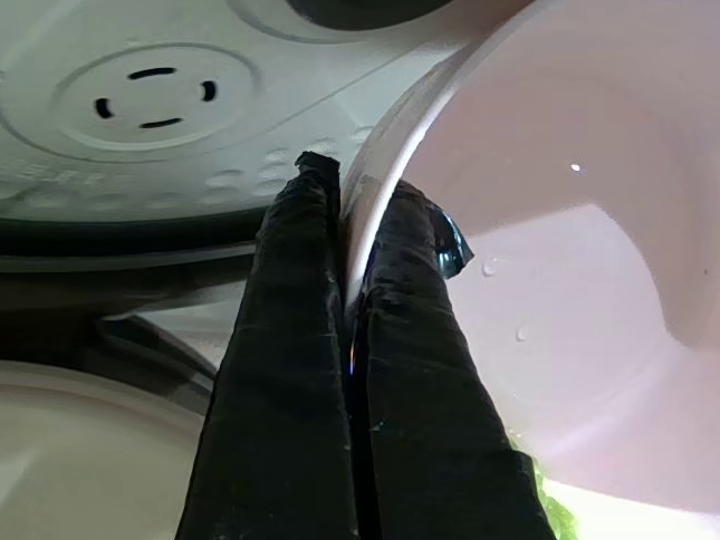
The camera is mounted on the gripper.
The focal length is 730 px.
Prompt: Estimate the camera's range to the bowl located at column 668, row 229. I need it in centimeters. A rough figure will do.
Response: Maybe 19 cm.

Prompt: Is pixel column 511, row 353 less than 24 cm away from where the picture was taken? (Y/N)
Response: Y

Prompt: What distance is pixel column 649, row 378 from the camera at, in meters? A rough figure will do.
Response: It's about 0.20 m away.

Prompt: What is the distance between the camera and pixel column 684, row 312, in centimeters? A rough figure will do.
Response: 20 cm, roughly.

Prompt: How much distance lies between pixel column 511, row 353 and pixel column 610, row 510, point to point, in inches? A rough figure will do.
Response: I'd say 2 in.

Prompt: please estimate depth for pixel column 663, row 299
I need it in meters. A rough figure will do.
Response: About 0.20 m.

